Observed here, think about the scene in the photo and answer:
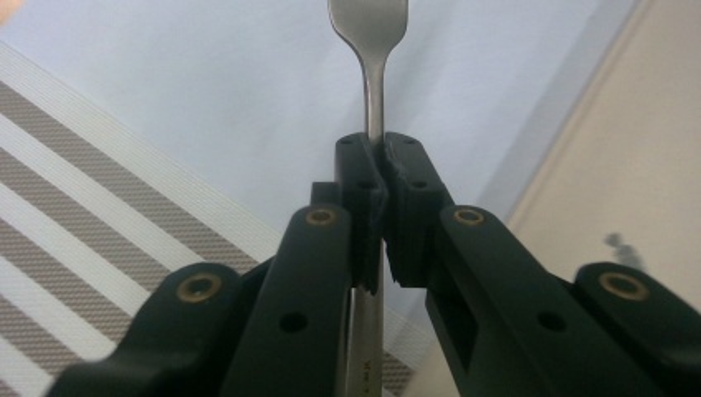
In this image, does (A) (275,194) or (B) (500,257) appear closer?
(B) (500,257)

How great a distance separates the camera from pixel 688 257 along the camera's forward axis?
13.6 centimetres

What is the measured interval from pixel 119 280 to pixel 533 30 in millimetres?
207

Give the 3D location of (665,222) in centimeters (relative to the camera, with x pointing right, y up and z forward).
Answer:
(12.3, -1.0, 13.8)

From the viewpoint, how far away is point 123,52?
0.17 metres

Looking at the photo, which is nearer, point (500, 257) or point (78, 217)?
point (500, 257)

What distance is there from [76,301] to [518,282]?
163mm

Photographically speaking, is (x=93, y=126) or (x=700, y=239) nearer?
(x=700, y=239)

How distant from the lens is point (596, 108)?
0.15 meters

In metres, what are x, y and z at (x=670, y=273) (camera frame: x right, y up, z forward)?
(0.122, -0.029, 0.135)

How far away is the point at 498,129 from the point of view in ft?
0.50

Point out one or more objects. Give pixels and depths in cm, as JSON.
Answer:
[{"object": "fork", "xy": [372, 75], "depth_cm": 11.5}, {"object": "pale blue mat", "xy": [248, 90], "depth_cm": 15.9}, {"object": "beige tray", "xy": [637, 166], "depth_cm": 14.2}, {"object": "striped cloth", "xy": [73, 207], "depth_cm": 15.0}]

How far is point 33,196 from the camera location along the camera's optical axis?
15.2cm

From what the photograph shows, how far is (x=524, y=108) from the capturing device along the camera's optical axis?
0.500 ft

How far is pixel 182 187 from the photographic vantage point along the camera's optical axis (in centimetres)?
15.1

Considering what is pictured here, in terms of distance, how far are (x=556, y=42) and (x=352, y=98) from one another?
0.09 metres

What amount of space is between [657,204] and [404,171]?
0.384ft

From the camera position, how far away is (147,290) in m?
0.14
